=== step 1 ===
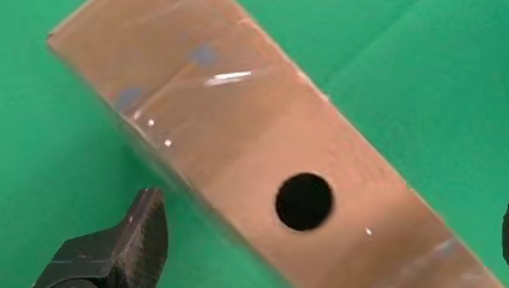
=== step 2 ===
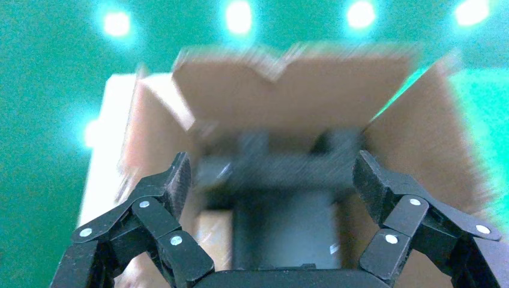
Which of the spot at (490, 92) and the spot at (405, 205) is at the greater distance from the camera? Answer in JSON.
{"value": "spot at (490, 92)"}

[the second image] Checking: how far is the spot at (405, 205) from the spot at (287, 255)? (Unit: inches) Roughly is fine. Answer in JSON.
{"value_in": 13}

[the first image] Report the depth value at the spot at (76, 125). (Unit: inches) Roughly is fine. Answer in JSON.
{"value_in": 14}

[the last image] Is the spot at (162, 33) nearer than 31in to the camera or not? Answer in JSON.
{"value": true}

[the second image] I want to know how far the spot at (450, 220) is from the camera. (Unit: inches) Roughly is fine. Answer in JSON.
{"value_in": 4}

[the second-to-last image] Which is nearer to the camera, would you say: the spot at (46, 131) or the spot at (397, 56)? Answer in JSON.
{"value": "spot at (46, 131)"}

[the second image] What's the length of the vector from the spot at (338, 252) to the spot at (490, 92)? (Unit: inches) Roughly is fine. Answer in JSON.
{"value_in": 14}

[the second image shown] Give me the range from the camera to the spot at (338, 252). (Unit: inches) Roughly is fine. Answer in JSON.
{"value_in": 16}

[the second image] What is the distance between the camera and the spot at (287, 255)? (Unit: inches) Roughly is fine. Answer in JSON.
{"value_in": 16}

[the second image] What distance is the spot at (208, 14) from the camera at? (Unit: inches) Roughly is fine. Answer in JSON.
{"value_in": 19}

